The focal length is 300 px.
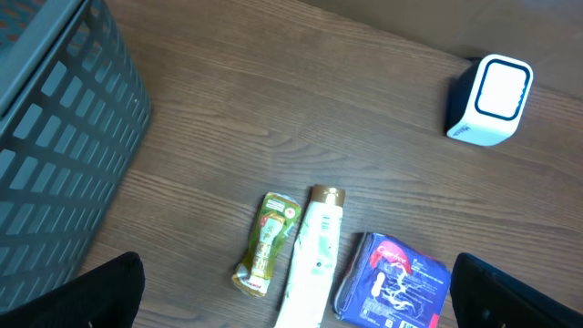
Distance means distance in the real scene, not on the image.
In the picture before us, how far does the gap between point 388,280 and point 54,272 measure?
1.278ft

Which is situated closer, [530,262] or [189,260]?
[189,260]

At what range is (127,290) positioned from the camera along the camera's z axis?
81mm

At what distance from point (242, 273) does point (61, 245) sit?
20.0 centimetres

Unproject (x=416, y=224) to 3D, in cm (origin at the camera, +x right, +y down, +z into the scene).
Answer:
(19.7, 9.5, 46.9)

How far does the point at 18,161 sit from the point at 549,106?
76.5 cm

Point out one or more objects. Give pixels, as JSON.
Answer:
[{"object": "grey mesh basket", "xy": [55, 137]}]

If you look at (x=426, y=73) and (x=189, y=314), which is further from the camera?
(x=426, y=73)

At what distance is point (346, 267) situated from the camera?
43.9 cm

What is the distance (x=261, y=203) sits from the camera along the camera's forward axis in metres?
0.447

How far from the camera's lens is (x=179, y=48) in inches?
19.11

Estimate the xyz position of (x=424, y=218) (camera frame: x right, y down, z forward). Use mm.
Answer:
(210, 85, 472)

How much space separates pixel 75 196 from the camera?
0.299 metres

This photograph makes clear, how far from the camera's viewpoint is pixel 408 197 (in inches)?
18.77

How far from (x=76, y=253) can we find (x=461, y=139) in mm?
588

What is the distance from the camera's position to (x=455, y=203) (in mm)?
484

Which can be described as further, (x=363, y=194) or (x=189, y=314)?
(x=363, y=194)

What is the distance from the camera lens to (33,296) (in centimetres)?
29.1
